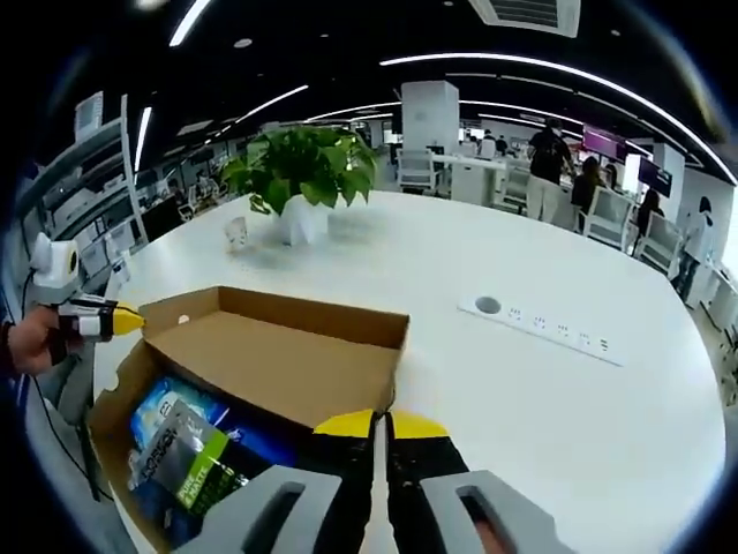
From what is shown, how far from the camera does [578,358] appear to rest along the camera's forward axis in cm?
24.7

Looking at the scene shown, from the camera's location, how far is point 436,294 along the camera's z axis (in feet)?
1.25

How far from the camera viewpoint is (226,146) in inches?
160.96

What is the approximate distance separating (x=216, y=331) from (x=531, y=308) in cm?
45.7

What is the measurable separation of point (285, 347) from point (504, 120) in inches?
262.18

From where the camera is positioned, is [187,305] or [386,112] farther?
[386,112]

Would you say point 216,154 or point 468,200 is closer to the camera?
point 468,200

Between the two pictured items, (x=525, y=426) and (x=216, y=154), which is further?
(x=216, y=154)

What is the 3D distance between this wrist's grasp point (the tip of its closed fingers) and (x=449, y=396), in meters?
0.13

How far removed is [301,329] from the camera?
11.61 inches

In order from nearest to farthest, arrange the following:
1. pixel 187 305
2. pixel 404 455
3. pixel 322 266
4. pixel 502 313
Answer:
pixel 404 455
pixel 187 305
pixel 502 313
pixel 322 266

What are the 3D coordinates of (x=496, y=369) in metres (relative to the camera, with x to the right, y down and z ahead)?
(0.137, 0.086, 0.255)

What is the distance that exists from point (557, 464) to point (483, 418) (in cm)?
10.1

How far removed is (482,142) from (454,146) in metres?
0.64

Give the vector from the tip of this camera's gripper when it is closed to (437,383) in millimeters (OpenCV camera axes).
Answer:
(51, 39, 122)

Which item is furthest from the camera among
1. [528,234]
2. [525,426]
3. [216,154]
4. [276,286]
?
[216,154]

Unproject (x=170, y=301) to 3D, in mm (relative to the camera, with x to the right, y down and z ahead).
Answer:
(-281, 6, 237)

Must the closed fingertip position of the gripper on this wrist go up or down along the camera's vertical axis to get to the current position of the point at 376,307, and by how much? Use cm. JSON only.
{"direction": "up", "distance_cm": 3.9}

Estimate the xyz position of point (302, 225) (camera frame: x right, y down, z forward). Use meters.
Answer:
(-0.183, -0.168, 0.540)

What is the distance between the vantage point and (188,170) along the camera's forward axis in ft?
11.94

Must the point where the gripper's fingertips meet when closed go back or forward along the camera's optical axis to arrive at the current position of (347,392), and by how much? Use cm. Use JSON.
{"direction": "forward", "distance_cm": 5.7}

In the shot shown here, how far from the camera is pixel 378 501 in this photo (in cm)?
15.1

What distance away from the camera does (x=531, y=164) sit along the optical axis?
1.93m

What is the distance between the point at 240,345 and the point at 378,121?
238.12 inches

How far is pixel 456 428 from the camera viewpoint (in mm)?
204

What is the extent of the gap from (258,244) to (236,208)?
739 mm

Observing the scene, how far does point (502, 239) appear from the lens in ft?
1.83
